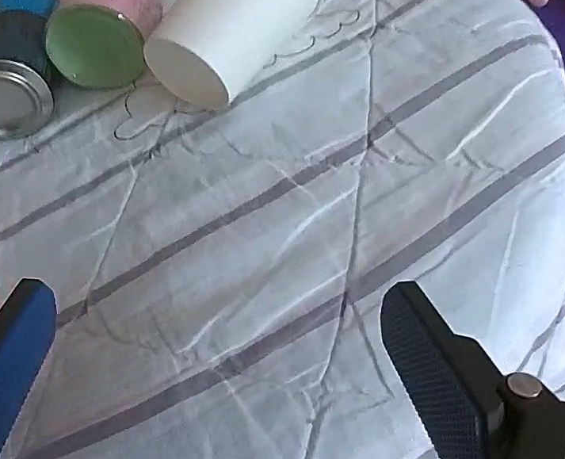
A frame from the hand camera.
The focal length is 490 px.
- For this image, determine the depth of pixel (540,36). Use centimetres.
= 24.7
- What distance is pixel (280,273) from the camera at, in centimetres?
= 18.7
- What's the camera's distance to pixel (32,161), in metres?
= 0.263
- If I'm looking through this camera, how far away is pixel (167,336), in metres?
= 0.180
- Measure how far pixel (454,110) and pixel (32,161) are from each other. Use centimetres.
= 23.6
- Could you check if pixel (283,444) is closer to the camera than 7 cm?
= Nope.
